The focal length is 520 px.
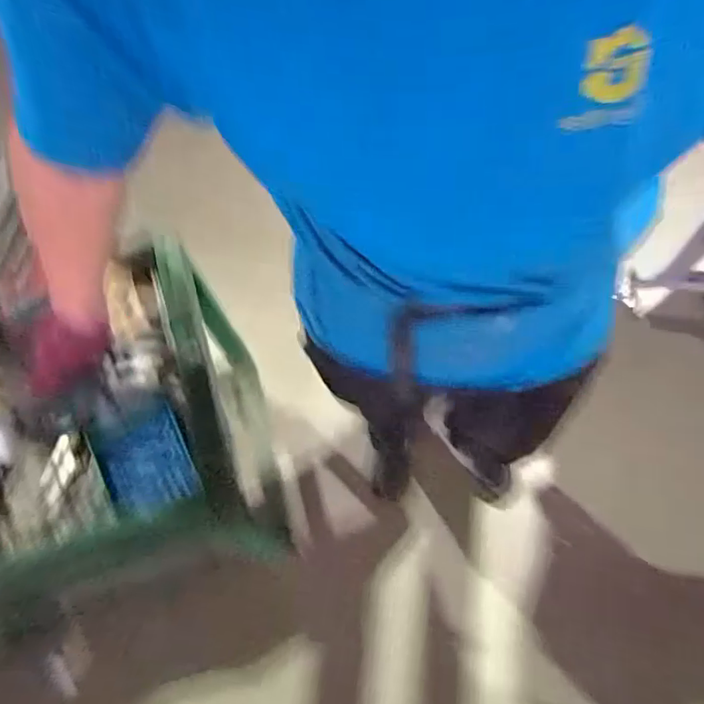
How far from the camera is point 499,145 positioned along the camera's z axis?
0.392m

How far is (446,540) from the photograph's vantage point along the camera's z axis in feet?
4.482

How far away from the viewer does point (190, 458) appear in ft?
2.360

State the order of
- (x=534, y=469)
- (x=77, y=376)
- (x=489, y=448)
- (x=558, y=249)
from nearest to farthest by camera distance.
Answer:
(x=558, y=249) → (x=77, y=376) → (x=489, y=448) → (x=534, y=469)

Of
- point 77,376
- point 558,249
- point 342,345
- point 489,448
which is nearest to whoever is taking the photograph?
point 558,249

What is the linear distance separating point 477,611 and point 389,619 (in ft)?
0.727

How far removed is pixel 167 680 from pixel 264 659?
8.97 inches

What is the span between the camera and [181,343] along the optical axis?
33.23 inches

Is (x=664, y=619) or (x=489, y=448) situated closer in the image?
(x=489, y=448)

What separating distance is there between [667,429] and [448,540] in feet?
2.014

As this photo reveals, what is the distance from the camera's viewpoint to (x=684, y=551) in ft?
3.826

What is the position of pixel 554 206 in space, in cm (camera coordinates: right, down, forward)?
(15.0, -10.8, 38.4)

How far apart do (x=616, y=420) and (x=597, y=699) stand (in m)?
0.650

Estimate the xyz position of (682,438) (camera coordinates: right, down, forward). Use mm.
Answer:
(802, 209, 1262)

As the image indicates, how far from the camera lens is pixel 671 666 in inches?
45.20

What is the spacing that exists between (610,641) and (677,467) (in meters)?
0.441

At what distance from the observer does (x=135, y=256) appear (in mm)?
949

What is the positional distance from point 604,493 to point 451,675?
22.96 inches

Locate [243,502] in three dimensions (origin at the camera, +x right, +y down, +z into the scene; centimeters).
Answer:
(-15.9, 22.1, 76.4)

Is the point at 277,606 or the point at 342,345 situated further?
the point at 277,606

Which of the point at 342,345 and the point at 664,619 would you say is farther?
the point at 664,619

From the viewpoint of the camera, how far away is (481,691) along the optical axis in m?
1.208

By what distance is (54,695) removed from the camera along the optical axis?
107.9 cm
